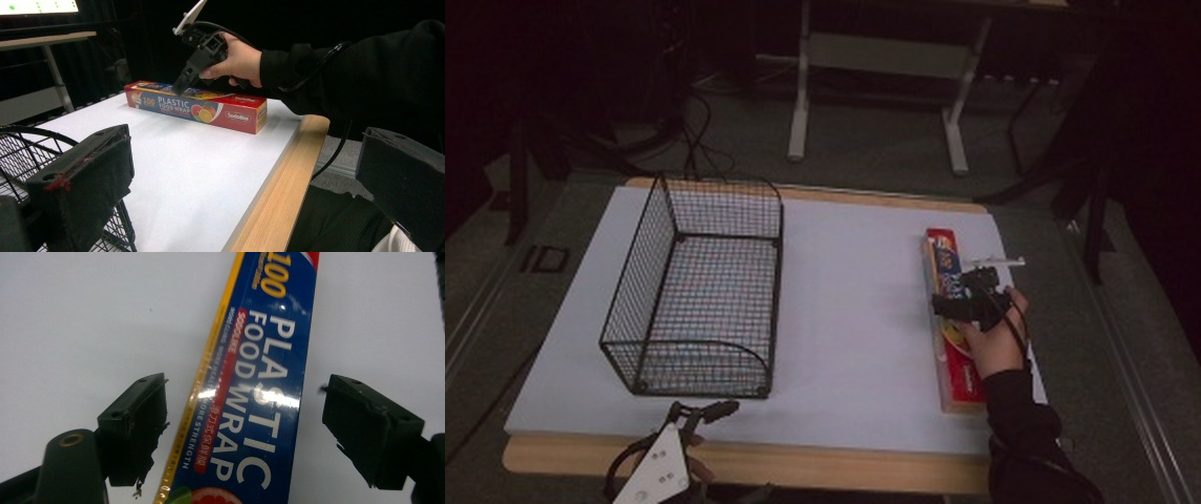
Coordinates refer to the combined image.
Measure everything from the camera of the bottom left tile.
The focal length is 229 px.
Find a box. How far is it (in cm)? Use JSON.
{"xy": [252, 398], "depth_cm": 11.0}
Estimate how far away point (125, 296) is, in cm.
20.0
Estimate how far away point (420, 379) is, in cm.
17.6
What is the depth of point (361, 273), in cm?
21.7
